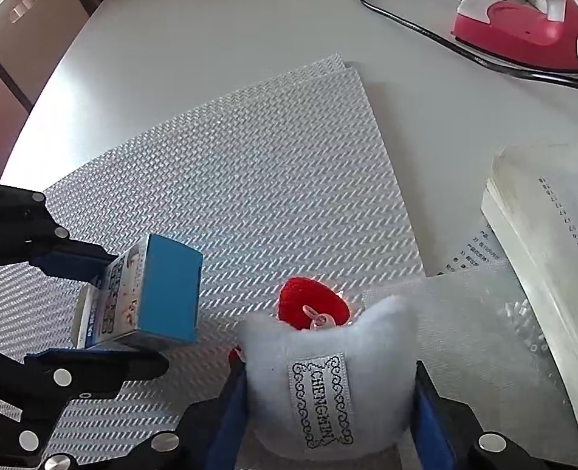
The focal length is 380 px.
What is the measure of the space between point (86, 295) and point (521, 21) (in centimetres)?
29.0

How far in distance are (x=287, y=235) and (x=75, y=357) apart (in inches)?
4.07

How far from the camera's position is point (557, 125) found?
157 mm

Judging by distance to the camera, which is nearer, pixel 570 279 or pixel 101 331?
pixel 570 279

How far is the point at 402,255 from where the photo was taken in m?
0.15

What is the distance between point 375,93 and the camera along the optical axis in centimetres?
20.1

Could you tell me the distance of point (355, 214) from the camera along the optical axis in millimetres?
162

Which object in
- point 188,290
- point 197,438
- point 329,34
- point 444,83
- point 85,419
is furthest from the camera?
point 329,34

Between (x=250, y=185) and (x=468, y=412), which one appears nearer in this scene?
(x=468, y=412)

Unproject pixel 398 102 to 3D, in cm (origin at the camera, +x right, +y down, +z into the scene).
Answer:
(5.9, -7.5, 19.3)

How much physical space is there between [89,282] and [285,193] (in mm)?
104

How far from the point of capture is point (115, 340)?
12.2 cm

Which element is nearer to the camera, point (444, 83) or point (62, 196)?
point (444, 83)

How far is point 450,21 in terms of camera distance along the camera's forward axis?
0.731 feet

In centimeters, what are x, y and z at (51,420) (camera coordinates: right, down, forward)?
(-8.3, 5.9, 9.7)

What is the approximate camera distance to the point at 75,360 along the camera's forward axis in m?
0.12

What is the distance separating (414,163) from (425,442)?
0.13 m

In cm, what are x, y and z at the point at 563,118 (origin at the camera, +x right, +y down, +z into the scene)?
(14.6, -6.9, 15.8)

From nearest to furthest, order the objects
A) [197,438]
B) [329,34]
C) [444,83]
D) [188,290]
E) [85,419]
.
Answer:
1. [197,438]
2. [188,290]
3. [85,419]
4. [444,83]
5. [329,34]

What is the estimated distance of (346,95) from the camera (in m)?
0.20

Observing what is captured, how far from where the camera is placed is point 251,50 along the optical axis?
0.27 m

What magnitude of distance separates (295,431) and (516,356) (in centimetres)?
8.2

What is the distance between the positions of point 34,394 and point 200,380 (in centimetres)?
7.1
